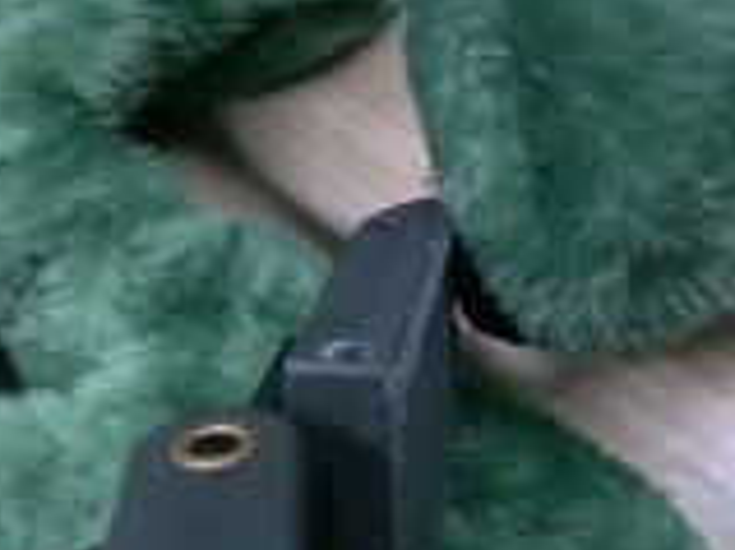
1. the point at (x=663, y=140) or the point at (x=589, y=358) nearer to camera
point at (x=663, y=140)
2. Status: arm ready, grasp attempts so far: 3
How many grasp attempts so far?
3 attempts
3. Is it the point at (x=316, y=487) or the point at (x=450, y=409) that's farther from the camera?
point at (x=450, y=409)
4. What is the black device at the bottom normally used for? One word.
Gripping
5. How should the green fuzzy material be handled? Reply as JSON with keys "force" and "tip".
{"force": "gentle", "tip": "pinch a fold and lift slowly"}
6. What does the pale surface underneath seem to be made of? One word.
Wood
